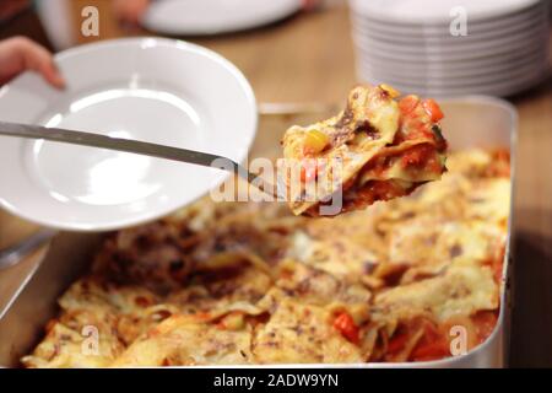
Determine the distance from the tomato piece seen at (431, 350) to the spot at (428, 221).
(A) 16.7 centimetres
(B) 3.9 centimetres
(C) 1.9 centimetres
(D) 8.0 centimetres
A
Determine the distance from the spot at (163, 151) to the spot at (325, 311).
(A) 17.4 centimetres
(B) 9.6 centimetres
A
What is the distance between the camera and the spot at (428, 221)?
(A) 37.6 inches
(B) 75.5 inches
A
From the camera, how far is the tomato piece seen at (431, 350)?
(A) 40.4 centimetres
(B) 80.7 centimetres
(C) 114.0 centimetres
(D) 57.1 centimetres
B
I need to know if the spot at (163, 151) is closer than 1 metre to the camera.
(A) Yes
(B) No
A
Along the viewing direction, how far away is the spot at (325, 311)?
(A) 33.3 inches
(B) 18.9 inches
A
